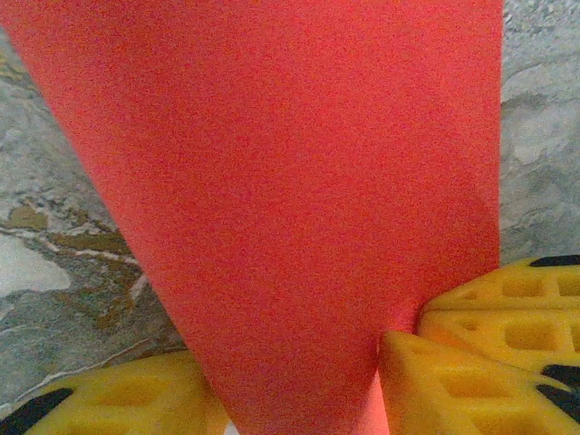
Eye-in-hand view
> Pixel <526, 198> vs pixel <337, 275>, which is nearer the lens? Tell me briefly.
That's pixel <337, 275>.
> how far away is pixel <408, 99> from pixel <91, 361>
No need to be exact. Tell me briefly.
9 centimeters
> What's the camera depth reading for pixel <444, 64>? No need to be exact. Tell me briefly.
Estimated at 8 centimeters.
> Estimate depth: pixel <222, 296>. No need to be exact. Tell me briefly.
The camera is 7 centimeters from pixel <222, 296>.
> How far back from the lens is pixel <408, 99>? No need to be exact. Tell me briefly.
8 centimeters or so.
> How far is pixel <444, 64> away from pixel <337, 275>? No need to be exact. Tell me briefly.
Somewhere around 5 centimeters.
